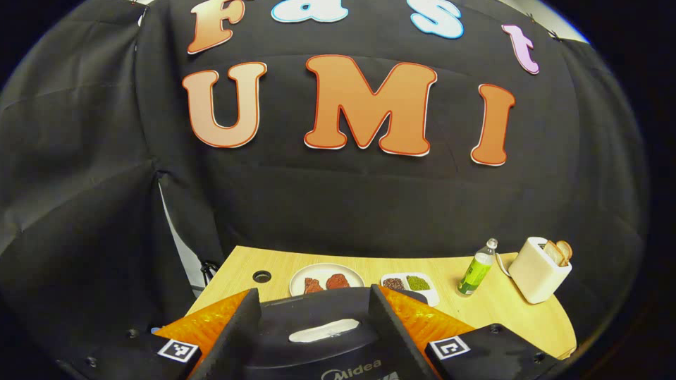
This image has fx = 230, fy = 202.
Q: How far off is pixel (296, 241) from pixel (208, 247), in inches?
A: approx. 19 inches
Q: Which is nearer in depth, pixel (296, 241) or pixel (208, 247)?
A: pixel (296, 241)
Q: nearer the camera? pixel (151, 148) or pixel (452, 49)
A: pixel (452, 49)
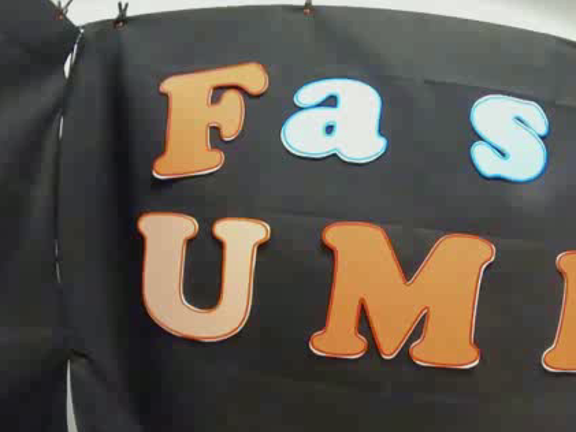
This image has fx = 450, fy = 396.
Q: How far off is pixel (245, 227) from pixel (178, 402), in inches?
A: approx. 19 inches
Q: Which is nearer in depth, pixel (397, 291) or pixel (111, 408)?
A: pixel (397, 291)
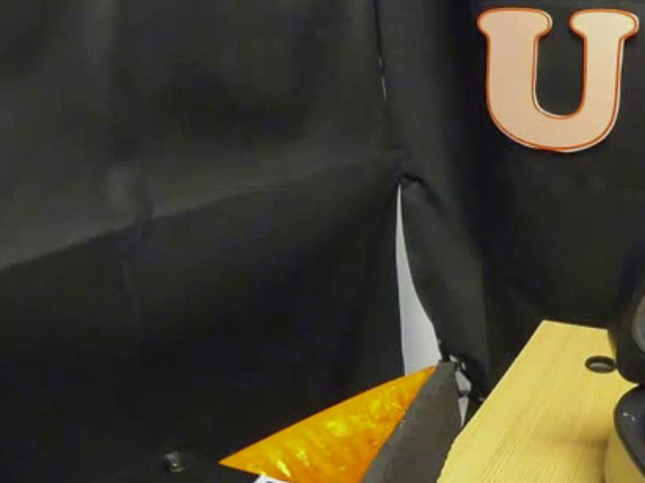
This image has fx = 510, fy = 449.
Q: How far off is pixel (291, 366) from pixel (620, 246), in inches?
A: approx. 27 inches
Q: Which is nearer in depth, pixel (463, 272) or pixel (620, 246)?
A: pixel (620, 246)
